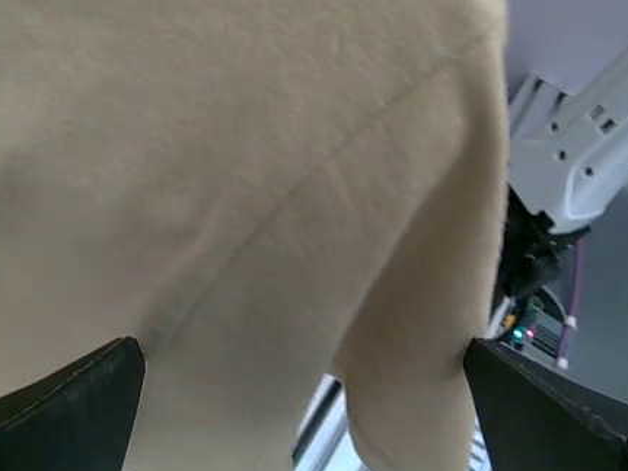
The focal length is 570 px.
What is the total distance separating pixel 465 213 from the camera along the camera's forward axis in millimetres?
142

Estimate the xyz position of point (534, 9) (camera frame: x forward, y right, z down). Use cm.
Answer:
(60.2, 22.6, -23.1)

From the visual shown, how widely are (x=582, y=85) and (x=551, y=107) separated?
0.04m

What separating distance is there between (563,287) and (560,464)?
1.513 ft

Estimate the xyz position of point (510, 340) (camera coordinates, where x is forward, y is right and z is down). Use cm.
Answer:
(47.5, 16.7, 8.9)

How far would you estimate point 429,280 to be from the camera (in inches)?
5.90

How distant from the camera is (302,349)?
0.516 ft

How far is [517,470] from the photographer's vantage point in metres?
0.12

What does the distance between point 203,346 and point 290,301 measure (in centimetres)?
3.0

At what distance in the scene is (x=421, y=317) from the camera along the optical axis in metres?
0.15

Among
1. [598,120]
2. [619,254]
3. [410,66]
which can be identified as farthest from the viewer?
[619,254]

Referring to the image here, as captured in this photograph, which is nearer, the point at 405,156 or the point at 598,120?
the point at 405,156

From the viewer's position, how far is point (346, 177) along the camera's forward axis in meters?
0.14

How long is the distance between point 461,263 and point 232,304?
0.06 m

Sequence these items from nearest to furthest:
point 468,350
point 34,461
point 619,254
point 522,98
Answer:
point 34,461 → point 468,350 → point 619,254 → point 522,98

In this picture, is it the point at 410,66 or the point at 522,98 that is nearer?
the point at 410,66

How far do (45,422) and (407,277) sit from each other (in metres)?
0.09

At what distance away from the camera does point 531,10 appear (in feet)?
1.99

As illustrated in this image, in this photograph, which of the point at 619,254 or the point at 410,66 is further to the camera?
the point at 619,254

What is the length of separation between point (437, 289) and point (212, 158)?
68mm

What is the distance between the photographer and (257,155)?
0.475 feet

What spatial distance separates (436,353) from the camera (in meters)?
0.15

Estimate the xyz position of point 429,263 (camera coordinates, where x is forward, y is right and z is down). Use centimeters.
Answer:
(14.9, 3.0, 0.7)
